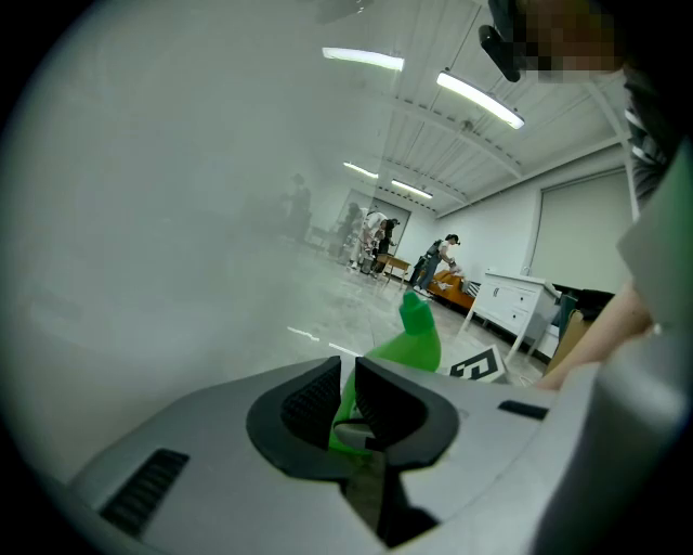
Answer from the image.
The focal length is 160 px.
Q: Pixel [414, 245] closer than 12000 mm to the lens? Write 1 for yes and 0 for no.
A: 1
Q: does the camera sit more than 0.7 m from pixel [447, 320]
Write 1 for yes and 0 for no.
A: 1
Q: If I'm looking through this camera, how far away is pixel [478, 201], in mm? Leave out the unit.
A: 3398
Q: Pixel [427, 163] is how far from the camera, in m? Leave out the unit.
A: 3.230
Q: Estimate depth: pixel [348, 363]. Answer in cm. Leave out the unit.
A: 38.8
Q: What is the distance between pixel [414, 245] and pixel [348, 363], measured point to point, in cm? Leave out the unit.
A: 542.0
